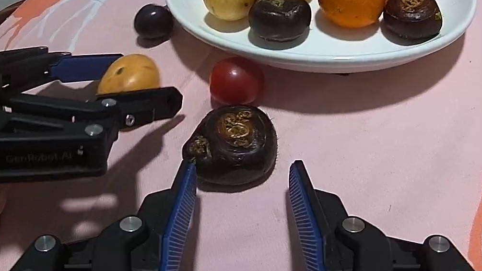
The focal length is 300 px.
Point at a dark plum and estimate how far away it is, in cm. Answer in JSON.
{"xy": [152, 20], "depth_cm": 21.8}
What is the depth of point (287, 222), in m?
0.128
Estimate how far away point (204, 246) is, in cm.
12.7
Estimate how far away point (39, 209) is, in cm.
14.7
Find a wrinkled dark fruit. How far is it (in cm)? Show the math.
Location: (233, 143)
Endpoints: (183, 147), (277, 147)
Apparent span = 277 - 183 = 94 px
Actual span: about 4.5 cm
Distance = focal length * actual span / apparent span = 300 * 4.5 / 94 = 14.4 cm
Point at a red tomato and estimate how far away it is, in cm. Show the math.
Location: (236, 82)
Endpoints: (209, 81), (264, 81)
Apparent span = 264 - 209 = 55 px
Actual span: about 3.1 cm
Distance = focal length * actual span / apparent span = 300 * 3.1 / 55 = 16.9 cm
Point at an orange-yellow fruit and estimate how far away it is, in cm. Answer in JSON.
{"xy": [129, 73], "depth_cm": 16.1}
